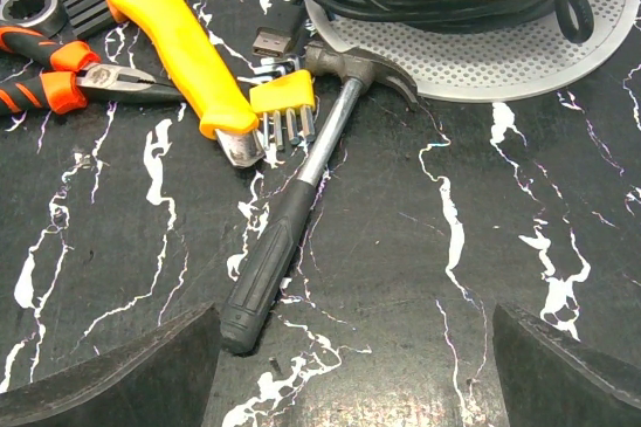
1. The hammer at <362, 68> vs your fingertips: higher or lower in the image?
higher
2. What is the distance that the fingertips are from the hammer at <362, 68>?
around 156mm
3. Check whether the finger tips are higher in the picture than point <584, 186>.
no
